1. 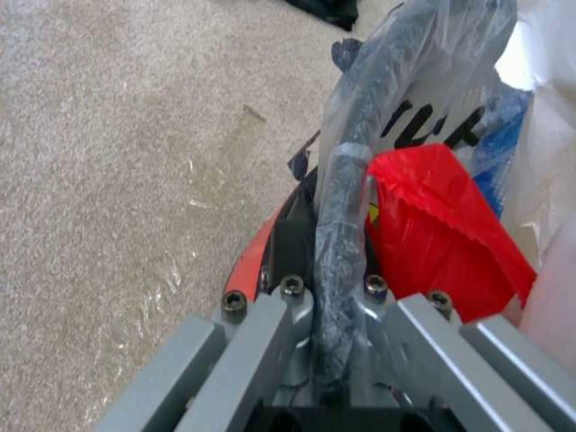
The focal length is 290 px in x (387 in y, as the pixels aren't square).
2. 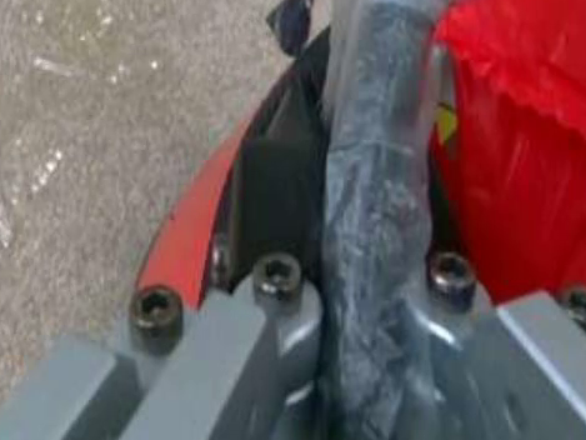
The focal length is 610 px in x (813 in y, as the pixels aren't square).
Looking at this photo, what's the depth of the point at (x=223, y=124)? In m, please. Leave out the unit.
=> 0.411
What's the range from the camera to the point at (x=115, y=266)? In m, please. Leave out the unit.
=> 0.358
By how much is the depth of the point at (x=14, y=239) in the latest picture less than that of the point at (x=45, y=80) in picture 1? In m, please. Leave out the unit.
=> 0.064
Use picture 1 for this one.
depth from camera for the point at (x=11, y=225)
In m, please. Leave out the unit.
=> 0.326
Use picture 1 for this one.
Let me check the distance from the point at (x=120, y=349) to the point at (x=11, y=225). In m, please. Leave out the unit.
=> 0.163
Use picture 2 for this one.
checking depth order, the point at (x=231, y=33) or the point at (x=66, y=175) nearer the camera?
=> point at (x=66, y=175)
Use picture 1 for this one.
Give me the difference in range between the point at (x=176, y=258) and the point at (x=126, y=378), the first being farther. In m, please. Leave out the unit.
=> 0.064
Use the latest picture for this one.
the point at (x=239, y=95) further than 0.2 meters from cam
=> yes
